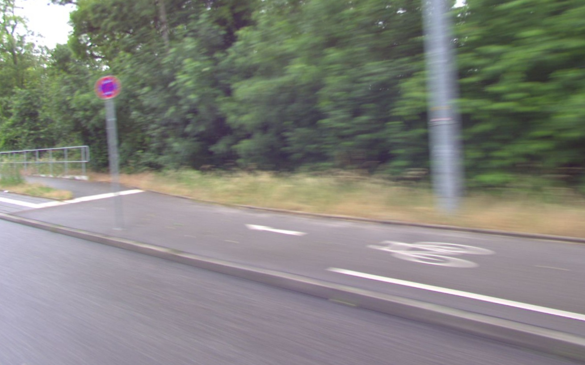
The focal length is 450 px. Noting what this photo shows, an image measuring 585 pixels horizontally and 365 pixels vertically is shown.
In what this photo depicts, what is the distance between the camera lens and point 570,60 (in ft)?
27.5

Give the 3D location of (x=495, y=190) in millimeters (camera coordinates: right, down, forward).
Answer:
(4181, 147, 9370)

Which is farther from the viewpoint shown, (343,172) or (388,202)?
(343,172)

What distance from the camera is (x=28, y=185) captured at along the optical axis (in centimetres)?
1672

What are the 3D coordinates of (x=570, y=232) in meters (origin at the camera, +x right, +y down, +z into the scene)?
(3.75, 0.65, 6.20)

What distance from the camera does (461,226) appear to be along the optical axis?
6911mm

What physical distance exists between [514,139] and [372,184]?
305 cm

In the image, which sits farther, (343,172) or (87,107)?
(87,107)

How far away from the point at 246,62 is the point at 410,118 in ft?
22.9

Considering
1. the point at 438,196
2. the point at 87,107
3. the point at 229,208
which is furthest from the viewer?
the point at 87,107

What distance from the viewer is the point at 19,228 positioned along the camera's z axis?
380 inches

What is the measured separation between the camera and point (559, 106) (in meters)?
7.36

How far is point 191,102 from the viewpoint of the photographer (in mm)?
14673

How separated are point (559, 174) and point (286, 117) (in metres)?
7.18

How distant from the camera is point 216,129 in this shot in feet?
51.2

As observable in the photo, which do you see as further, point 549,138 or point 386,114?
point 386,114

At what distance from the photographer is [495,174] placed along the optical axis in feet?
26.5

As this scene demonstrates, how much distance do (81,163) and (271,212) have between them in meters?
14.0

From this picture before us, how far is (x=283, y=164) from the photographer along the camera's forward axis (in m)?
14.4

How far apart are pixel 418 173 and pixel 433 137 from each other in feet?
3.38

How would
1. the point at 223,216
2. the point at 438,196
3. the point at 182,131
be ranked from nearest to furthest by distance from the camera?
the point at 438,196 < the point at 223,216 < the point at 182,131

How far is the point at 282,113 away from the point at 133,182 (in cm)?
688

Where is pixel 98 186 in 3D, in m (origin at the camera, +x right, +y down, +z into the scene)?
(-7.68, 0.16, 17.44)
